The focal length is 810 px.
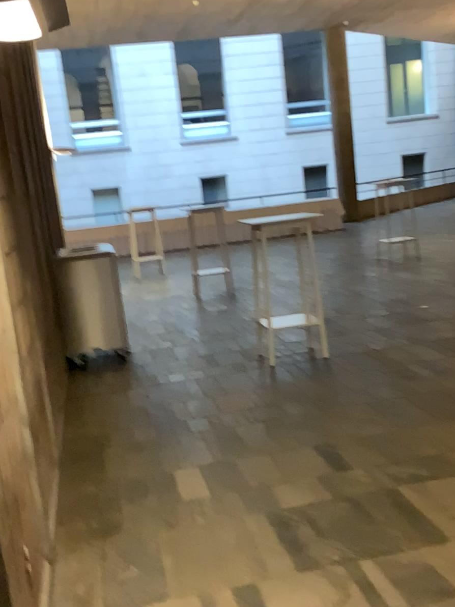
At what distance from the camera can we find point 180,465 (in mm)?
4505

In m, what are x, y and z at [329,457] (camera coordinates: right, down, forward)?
(0.55, 0.83, 4.35)

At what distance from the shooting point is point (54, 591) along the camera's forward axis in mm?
3196

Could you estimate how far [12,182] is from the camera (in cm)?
440

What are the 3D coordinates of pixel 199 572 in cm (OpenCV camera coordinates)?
(-11, 109, 328)

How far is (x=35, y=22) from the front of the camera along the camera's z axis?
2630 mm

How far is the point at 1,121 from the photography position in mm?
4179

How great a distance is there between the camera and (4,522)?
2415 millimetres

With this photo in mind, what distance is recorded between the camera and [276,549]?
3.40 meters

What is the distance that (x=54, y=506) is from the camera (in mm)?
3990

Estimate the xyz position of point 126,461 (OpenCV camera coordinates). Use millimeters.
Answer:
(-574, 904, 4641)

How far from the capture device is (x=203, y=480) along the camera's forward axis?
425 centimetres
